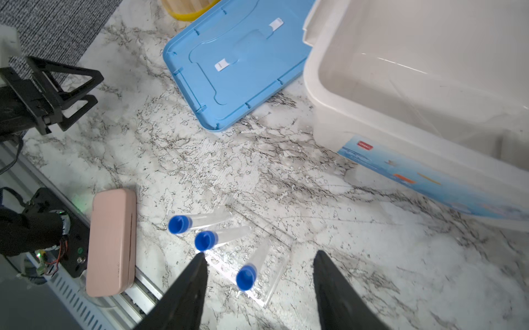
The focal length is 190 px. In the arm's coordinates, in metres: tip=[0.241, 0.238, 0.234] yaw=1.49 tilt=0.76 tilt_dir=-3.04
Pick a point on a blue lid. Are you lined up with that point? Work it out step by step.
Blue lid: at (206, 238)
Where the gripper would land if lowered vertically: (278, 230)
Offset right in the image: about -0.054 m
Offset up in the image: about 0.004 m
Image right, in the arm's axes = (cos(yaw), sin(yaw)) = (cos(1.49), sin(1.49)) = (0.081, 0.997)
Image up, in the arm's axes = (-sin(yaw), cos(yaw)) = (-0.997, 0.081)
Move = offset right * image right + offset up * image up = -0.054 * (0.081, 0.997) + 0.004 * (-0.997, 0.081) = (-0.008, -0.054) m
Goal = tip + move = (0.241, 0.238) + (-0.008, -0.054) = (0.233, 0.184) m
Distance to move = sqrt((-0.008)^2 + (-0.054)^2) = 0.055 m
Lined up (within 0.02 m)? 0.055 >= 0.02, so no
